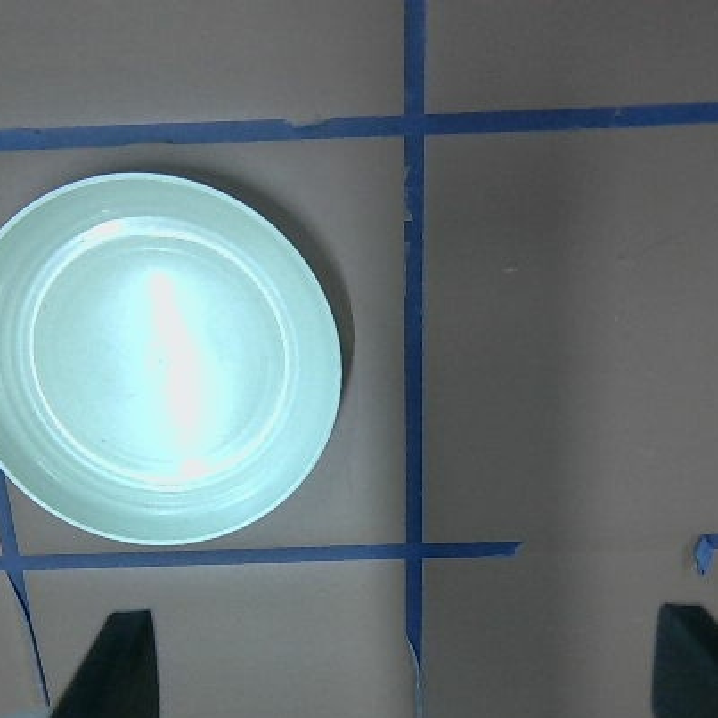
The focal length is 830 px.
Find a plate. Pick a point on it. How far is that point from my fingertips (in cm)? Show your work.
Where the fingertips would meet: at (403, 628), depth ≈ 15.9 cm
Plate: at (148, 351), depth ≈ 44.4 cm
Ahead = object depth - fingertip depth = 44.4 - 15.9 = 28.5 cm
Right of the fingertips ≈ -11.5 cm
Down from the fingertips ≈ -7.8 cm
Distance = √(ahead² + right² + down²) = √(28.5² + (-11.5)² + (-7.8)²) = 31.7 cm
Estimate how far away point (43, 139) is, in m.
0.415
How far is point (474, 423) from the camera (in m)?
0.464
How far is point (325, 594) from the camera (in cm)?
50.1
